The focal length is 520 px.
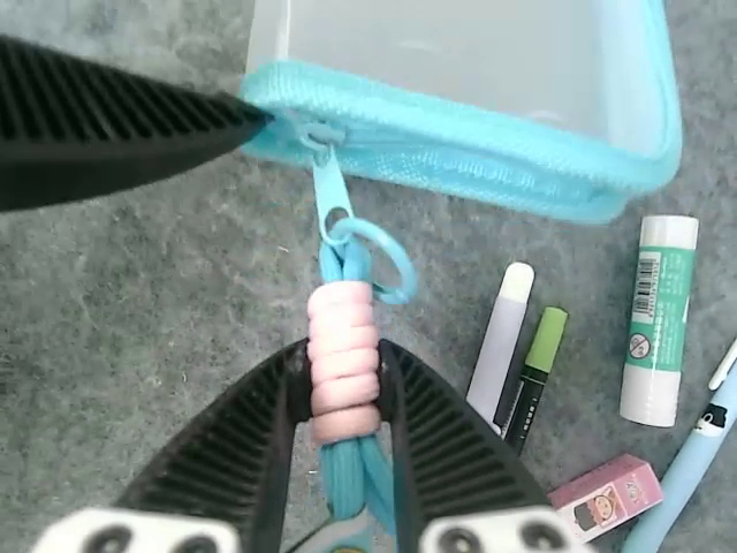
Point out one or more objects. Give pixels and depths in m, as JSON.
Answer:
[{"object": "glue stick", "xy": [659, 317], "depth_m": 0.201}, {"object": "pink charm", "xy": [342, 373], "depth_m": 0.118}]

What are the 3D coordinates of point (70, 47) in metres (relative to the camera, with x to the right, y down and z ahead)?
(-0.116, -0.086, 0.194)

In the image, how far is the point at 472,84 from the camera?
209 mm

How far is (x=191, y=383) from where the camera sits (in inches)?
7.85

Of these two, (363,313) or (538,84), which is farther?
(538,84)

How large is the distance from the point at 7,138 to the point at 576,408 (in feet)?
0.682

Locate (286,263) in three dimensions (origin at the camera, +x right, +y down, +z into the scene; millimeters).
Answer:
(-37, -5, 203)

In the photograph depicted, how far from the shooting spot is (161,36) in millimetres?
198

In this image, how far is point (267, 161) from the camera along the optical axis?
0.662ft

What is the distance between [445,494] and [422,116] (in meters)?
0.093

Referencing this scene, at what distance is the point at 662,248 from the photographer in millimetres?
202

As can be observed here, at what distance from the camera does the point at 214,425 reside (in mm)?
96

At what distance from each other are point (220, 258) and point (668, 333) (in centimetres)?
17.5

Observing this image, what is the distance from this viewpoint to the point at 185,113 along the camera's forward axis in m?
0.111

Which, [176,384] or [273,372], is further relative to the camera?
[176,384]

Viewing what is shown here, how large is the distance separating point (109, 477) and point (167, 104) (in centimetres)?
15.4

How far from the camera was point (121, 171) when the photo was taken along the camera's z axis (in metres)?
0.097

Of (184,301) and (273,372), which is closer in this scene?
(273,372)
